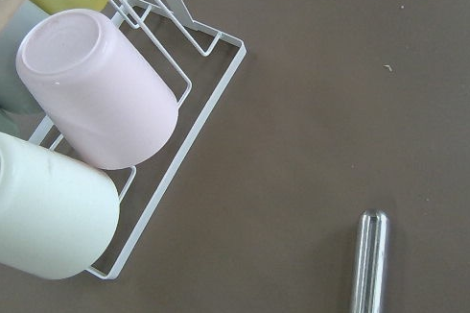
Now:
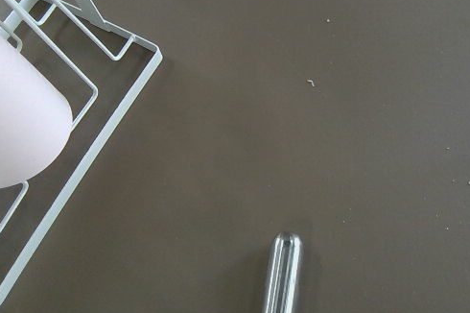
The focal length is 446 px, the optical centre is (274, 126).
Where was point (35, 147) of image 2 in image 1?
[152, 131]
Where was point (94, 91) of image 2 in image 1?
[188, 84]
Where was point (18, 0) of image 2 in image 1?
[118, 5]
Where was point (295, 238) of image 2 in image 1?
[382, 214]
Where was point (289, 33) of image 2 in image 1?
[364, 21]
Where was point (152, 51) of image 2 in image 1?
[236, 46]
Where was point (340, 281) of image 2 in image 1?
[426, 256]
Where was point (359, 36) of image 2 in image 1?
[434, 20]
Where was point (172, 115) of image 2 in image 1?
[257, 104]
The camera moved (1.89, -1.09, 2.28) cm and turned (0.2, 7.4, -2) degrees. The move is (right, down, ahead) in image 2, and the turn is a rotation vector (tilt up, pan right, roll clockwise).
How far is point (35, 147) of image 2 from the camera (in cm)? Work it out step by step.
Same point in image 1: (152, 131)
Lens distortion: small
With the camera's turn undone = (152, 131) rotated by (-0.2, -7.4, 2) degrees = (87, 127)
Disparity in x = 87 - 35 = 52 px
Pixels from centre = 87 - 274 = -187 px
Depth = (focal length * move right - pixels from centre * move ahead) / disparity = (446 * 1.89 - (-187) * 2.28) / 52 = (842.94 - (-426.36)) / 52 = 1269.3 / 52 = 24.4 cm
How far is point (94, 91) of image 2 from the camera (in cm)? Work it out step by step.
Same point in image 1: (188, 84)
Lens distortion: small
With the camera's turn undone = (188, 84) rotated by (-0.2, -7.4, 2) degrees = (128, 80)
Disparity in x = 128 - 94 = 34 px
Pixels from centre = 128 - 274 = -146 px
Depth = (focal length * move right - pixels from centre * move ahead) / disparity = (446 * 1.89 - (-146) * 2.28) / 34 = (842.94 - (-332.88)) / 34 = 1175.82 / 34 = 34.6 cm
